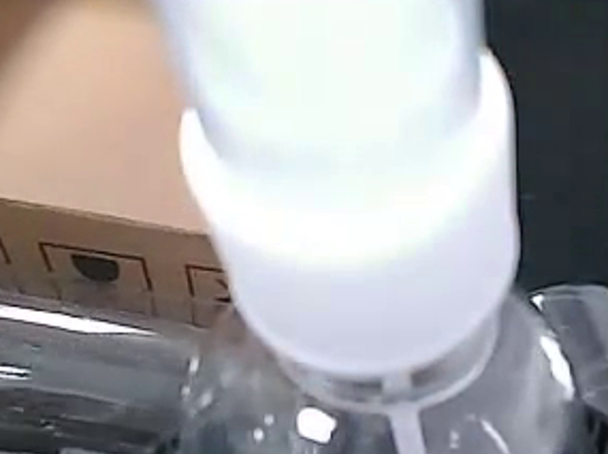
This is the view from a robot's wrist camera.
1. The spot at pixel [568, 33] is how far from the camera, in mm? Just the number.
301
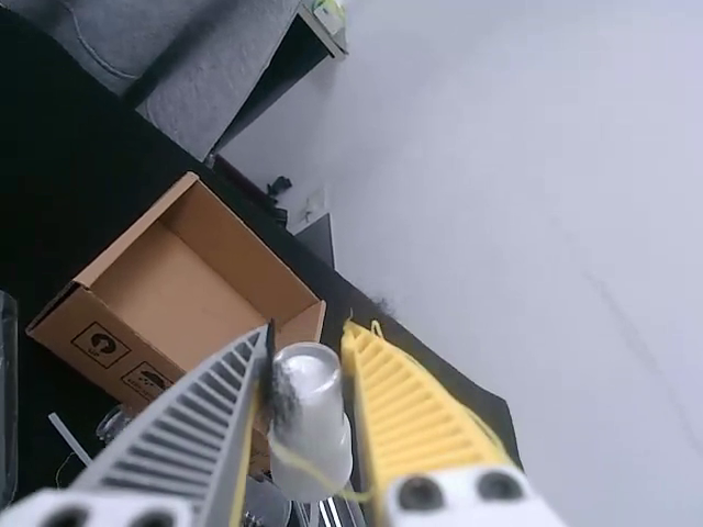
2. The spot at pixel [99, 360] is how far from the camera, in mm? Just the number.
263
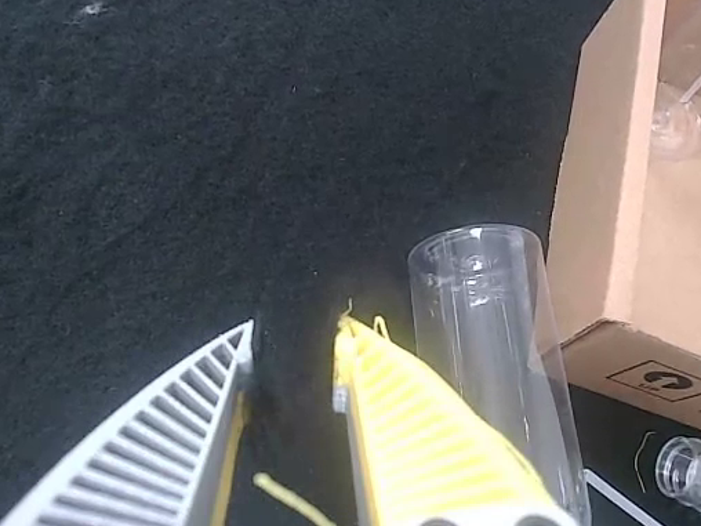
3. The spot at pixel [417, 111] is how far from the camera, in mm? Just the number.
250
